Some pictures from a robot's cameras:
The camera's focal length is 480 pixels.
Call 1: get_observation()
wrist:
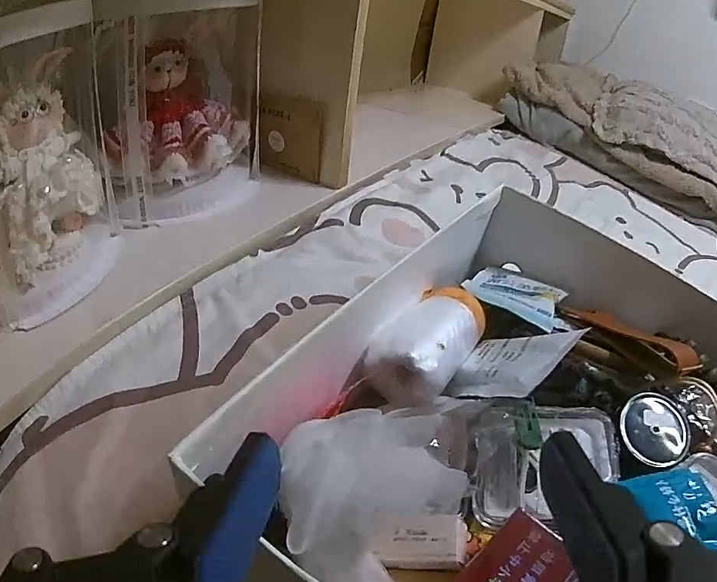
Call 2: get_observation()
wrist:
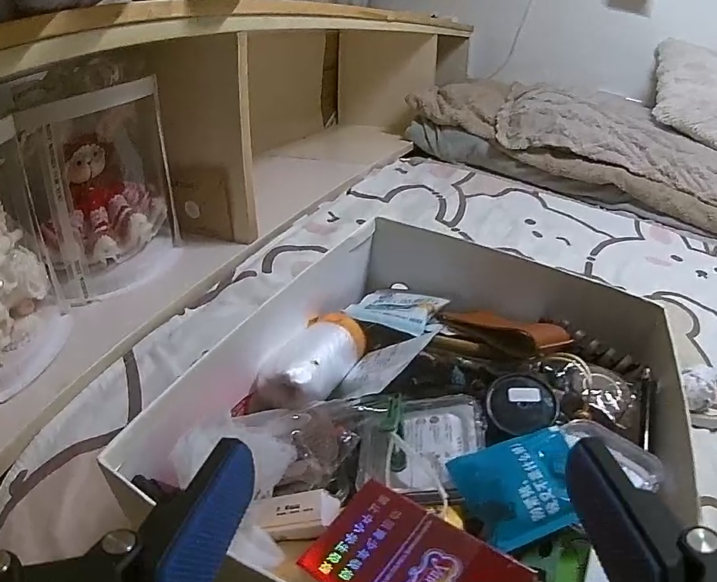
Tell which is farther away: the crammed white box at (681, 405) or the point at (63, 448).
the point at (63, 448)
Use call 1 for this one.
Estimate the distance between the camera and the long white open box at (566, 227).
approximately 0.328 meters
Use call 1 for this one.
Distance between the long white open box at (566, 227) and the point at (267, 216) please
approximately 0.264 meters
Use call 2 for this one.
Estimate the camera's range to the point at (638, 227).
approximately 0.774 meters
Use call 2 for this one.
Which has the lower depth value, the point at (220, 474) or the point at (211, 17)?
the point at (220, 474)
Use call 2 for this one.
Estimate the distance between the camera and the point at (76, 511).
approximately 0.260 meters
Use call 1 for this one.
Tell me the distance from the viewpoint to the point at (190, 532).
approximately 0.077 meters
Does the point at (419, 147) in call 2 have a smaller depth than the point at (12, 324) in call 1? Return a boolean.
false
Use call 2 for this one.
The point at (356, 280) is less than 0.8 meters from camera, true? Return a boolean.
true
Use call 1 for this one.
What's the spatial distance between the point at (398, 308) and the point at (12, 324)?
approximately 0.280 meters
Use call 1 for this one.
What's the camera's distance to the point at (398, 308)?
approximately 0.250 meters
